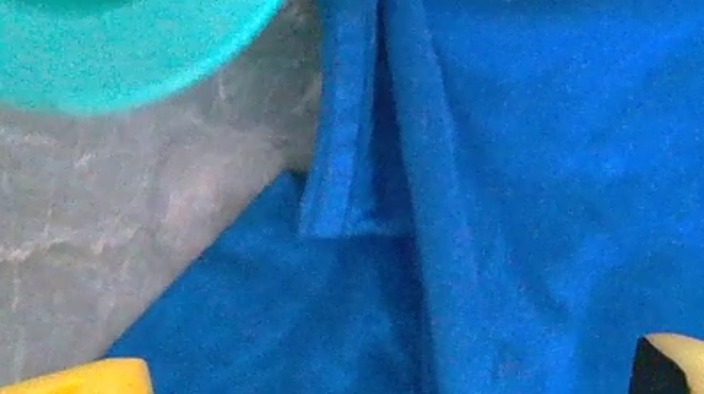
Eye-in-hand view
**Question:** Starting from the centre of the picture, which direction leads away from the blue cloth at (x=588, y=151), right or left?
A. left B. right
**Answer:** A.

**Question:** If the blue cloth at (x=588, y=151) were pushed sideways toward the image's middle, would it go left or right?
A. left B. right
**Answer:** A.

